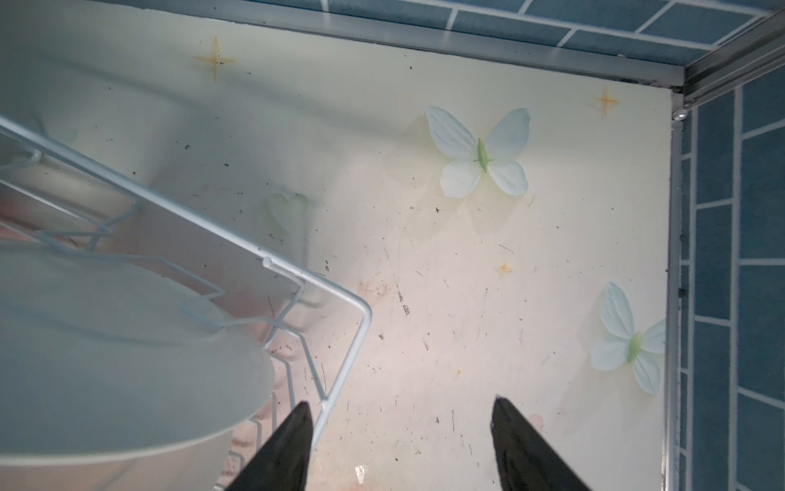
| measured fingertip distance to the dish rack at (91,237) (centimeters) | 29.3 |
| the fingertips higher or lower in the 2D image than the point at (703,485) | higher |
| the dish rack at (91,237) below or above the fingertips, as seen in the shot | above |
